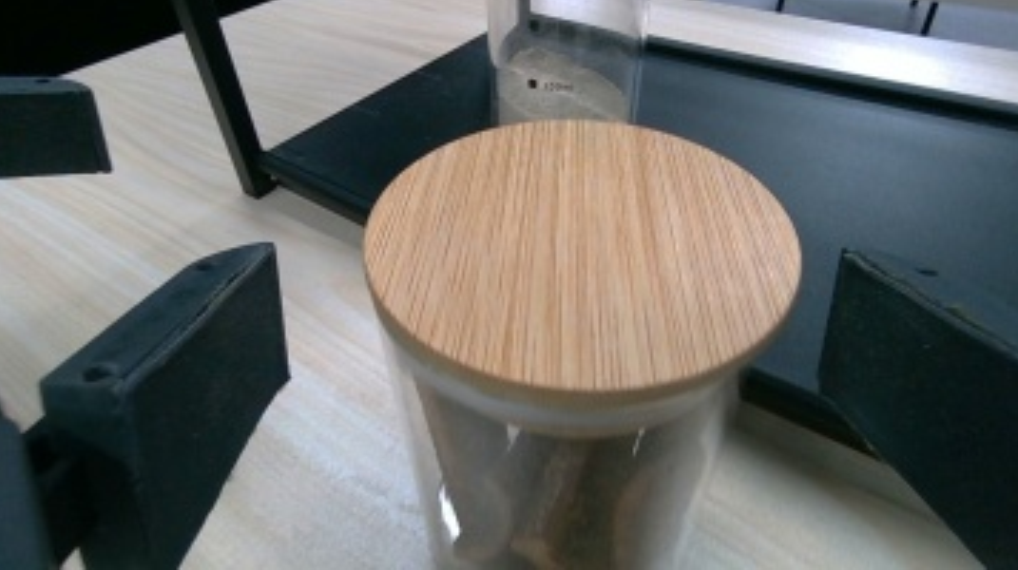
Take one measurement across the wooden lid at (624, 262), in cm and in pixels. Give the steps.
Actual span ≈ 6.4 cm
Edges: (366, 262), (799, 262)
Span in pixels = 799 - 366 = 433 px
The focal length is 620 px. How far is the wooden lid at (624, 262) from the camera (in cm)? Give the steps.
Depth = focal length × actual span / span in pixels = 620 × 6.4 / 433 = 9.2 cm
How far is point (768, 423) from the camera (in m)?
0.17
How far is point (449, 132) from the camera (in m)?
0.28
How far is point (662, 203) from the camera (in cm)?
10.2
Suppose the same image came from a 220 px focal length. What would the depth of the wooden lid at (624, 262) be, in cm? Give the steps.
Depth = focal length × actual span / span in pixels = 220 × 6.4 / 433 = 3.3 cm
